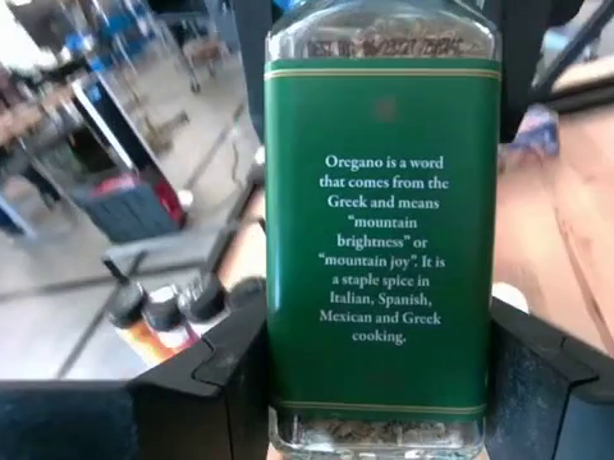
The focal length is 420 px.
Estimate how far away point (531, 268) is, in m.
0.464
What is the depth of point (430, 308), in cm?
7.7
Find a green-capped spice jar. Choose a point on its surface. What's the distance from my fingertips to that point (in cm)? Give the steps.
Where the fingertips would meet: at (364, 305), depth ≈ 11.0 cm
Green-capped spice jar: at (381, 74), depth ≈ 7.2 cm
Ahead = object depth − fingertip depth = 7.2 − 11.0 = -3.8 cm
Right of the fingertips ≈ 0.0 cm
Down from the fingertips ≈ -4.7 cm
Total distance = √(ahead² + right² + down²) = √((-3.8)² + 0.0² + (-4.7)²) = 6.0 cm
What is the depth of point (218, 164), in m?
3.291
